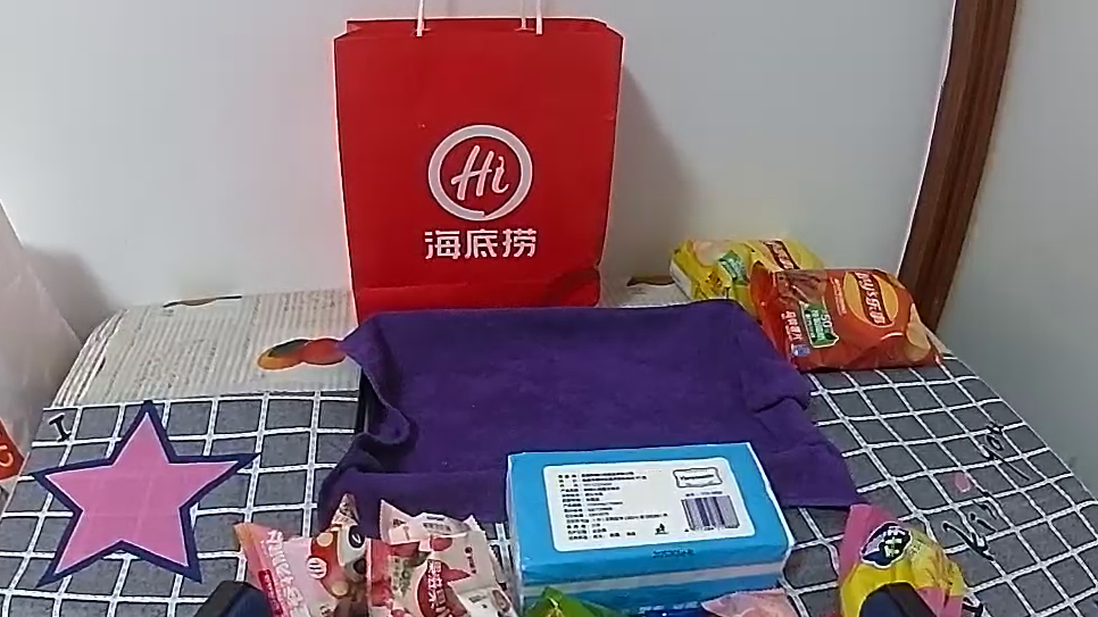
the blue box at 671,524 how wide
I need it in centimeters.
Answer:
Around 9.5 cm across.
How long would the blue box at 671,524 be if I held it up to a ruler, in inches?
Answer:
Probably 6.2 in.
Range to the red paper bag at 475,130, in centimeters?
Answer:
Around 52.1 cm.
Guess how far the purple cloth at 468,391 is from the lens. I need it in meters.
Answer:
That's 0.559 m.
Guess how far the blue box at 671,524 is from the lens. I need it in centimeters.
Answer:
Estimated at 38.1 cm.
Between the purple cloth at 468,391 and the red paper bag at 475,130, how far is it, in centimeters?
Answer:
approx 20.9 cm
